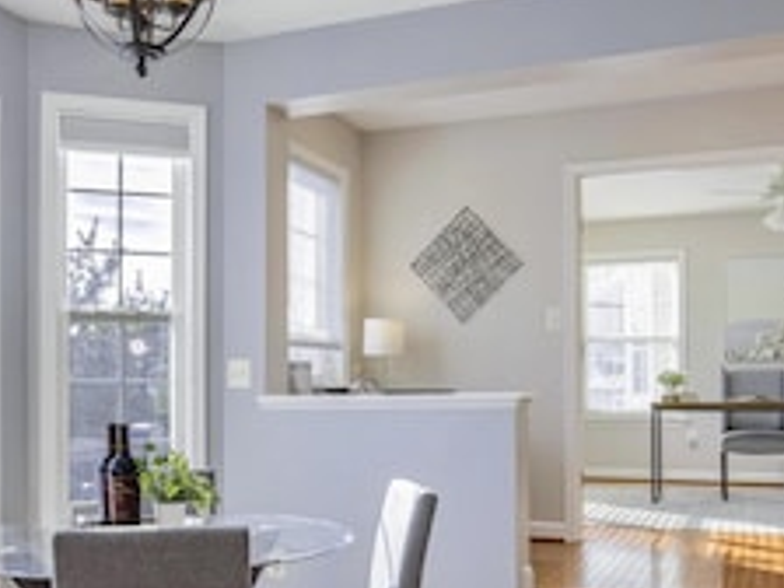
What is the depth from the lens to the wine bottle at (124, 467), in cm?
279.9
